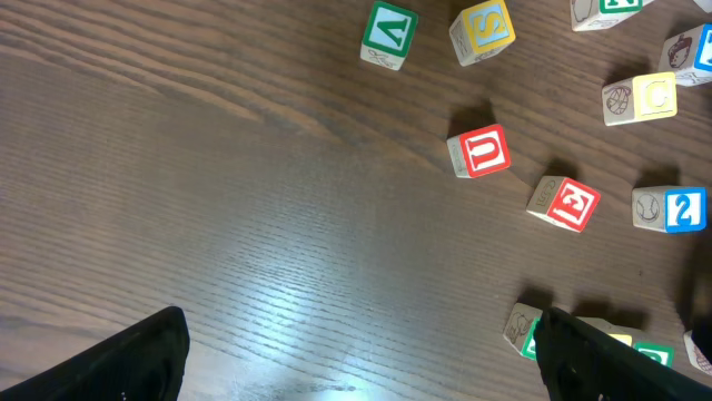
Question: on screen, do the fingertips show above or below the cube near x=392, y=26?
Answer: below

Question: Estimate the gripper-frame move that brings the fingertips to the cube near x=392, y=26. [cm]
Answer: right 2.2, up 7.1, forward 18.8

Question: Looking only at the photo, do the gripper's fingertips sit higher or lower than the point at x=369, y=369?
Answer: higher

